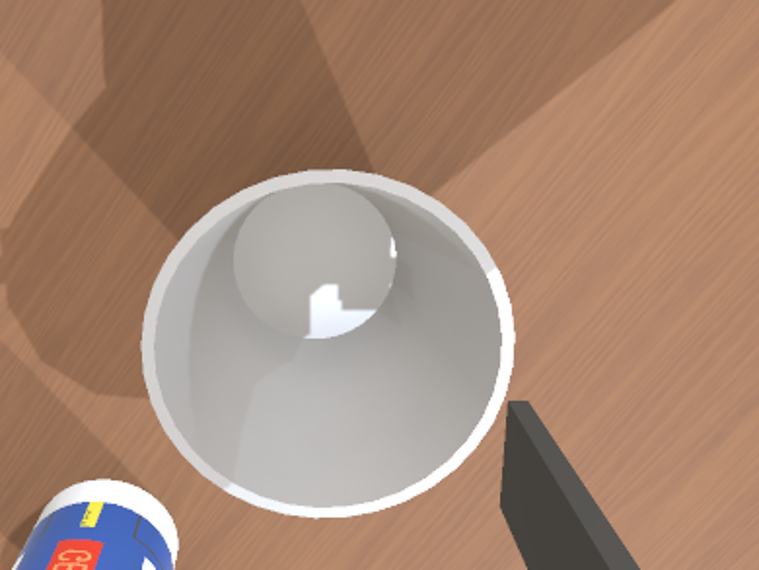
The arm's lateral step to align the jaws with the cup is 1.8 centimeters to the right.
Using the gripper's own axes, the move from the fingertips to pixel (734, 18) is 14.9 centimeters to the right, 7.4 centimeters up and 15.3 centimeters forward.
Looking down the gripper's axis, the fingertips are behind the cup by 14.3 centimeters.
